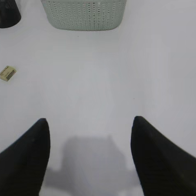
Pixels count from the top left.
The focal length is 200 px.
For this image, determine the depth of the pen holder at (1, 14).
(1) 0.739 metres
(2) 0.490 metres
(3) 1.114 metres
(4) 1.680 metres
2
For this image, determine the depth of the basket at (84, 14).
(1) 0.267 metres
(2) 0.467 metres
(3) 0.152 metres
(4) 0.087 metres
2
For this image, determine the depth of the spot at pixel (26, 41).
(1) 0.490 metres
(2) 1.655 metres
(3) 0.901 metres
1
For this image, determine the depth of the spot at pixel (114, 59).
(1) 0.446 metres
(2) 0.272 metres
1
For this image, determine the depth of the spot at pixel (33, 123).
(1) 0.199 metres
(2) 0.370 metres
2
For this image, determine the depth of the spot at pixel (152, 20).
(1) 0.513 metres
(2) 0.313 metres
1
